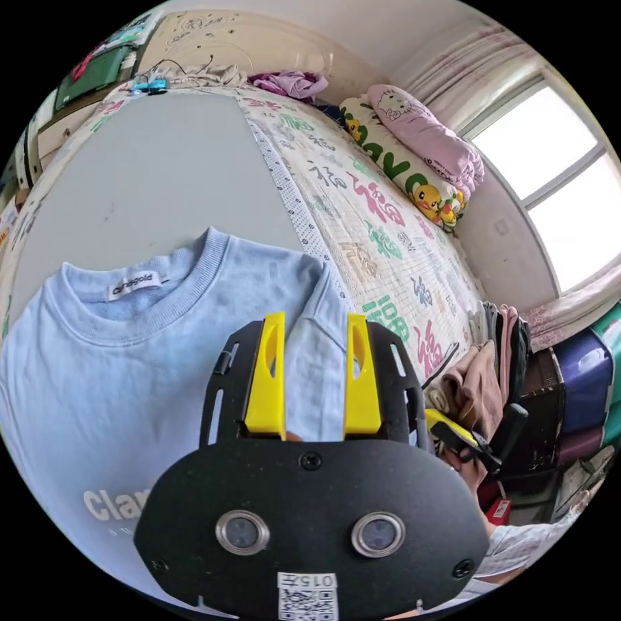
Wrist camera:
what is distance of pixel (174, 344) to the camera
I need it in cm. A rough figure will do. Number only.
14
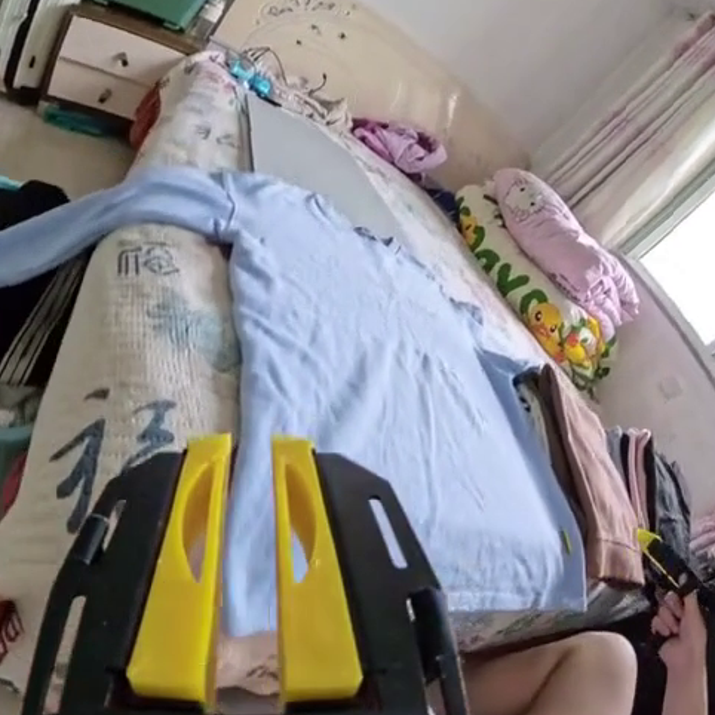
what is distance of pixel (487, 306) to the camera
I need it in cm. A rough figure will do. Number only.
126
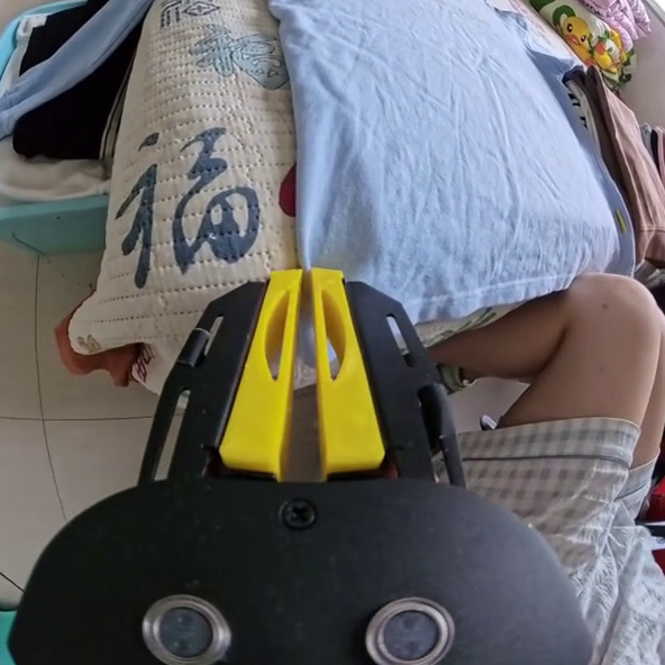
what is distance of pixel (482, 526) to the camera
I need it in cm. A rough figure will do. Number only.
5
